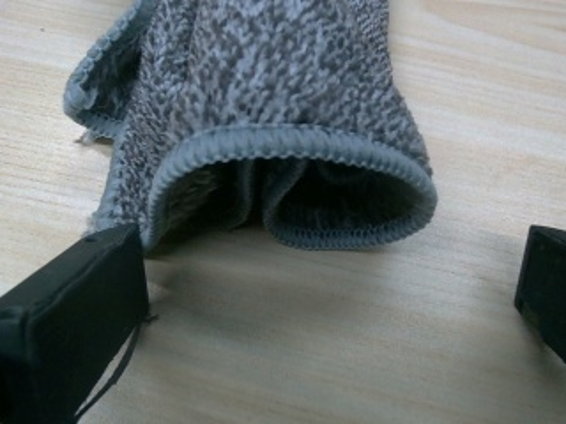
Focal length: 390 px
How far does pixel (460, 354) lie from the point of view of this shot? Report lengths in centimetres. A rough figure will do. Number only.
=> 9
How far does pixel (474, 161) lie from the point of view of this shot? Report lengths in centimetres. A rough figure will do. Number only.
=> 11
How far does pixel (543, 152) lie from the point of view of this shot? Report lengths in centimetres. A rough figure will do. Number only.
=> 11
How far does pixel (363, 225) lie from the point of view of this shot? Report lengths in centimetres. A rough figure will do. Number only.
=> 10
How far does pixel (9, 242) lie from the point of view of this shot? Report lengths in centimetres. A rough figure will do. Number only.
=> 11
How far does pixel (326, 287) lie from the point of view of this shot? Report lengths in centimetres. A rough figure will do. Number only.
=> 10
